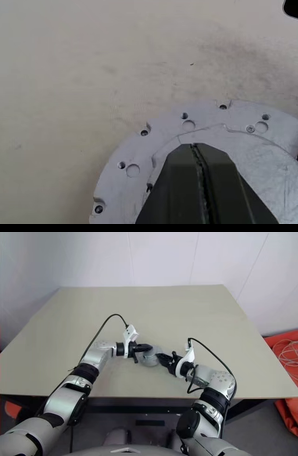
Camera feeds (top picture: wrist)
(1) Do you think pixel (x=75, y=174) or the grey lid at (x=276, y=180) is closer to the camera?
Solution: The grey lid at (x=276, y=180).
(2) Is pixel (x=195, y=185) farther from the camera than pixel (x=193, y=76), or is it the other way around?
Solution: Pixel (x=193, y=76).
(3) Give me the range from the camera to pixel (x=189, y=188).
Solution: 6.5 cm.
(4) In this image, is pixel (x=115, y=127) over 7 cm away from the camera?
Solution: Yes.
(5) Pixel (x=109, y=88) — depth?
Solution: 18.1 cm.
(6) Tell me how far into the scene pixel (x=178, y=75) sits, measured from the camera.
Solution: 19.0 cm.
